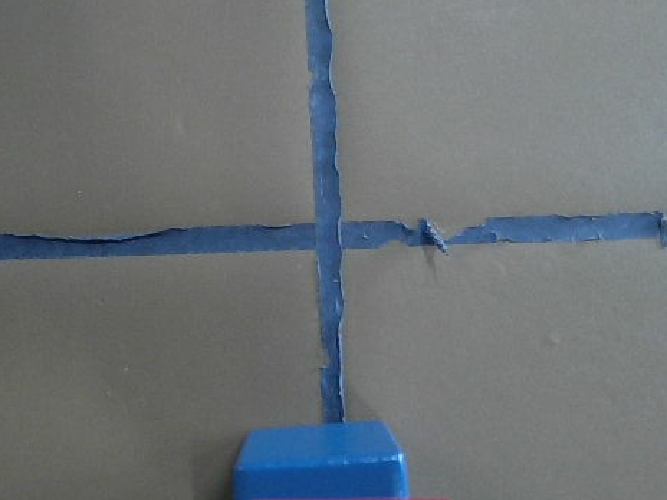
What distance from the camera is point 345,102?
25.0 cm

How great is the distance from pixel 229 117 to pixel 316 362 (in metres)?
0.096

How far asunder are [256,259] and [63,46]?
10.7cm

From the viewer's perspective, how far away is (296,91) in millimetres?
249

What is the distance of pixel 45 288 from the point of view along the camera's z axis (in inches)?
9.36

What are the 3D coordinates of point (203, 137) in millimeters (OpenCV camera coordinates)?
(-48, -42, 245)

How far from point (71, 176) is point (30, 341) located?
61 mm

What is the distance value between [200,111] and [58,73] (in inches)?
2.15

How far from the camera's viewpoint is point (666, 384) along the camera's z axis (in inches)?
9.87

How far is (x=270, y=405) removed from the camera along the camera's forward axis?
240mm

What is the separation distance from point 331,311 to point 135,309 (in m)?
0.071

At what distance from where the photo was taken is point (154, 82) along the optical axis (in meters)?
0.245

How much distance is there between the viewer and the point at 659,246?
0.254m

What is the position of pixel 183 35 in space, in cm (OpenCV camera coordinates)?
(-5.6, -8.1, 24.7)

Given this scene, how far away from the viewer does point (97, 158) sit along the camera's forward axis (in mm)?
242

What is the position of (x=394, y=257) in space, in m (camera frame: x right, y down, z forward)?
(0.022, 0.003, 0.247)

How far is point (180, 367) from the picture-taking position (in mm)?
239

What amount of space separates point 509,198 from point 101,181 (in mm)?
151
